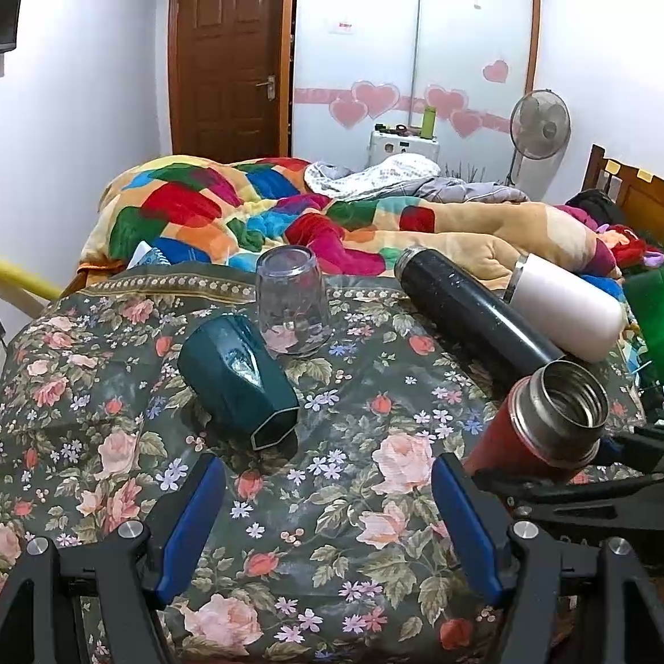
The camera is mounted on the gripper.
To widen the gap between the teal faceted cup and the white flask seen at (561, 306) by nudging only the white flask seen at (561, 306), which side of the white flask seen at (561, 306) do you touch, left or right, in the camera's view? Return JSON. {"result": "left"}
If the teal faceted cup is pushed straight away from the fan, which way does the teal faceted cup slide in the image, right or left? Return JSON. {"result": "left"}
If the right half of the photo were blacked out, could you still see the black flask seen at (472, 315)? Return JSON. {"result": "no"}
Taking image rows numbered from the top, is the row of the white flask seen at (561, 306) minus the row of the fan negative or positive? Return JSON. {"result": "positive"}
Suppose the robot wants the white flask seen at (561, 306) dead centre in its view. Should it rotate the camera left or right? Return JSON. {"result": "right"}
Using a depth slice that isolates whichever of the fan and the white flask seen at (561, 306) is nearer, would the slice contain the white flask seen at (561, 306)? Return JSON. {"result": "yes"}
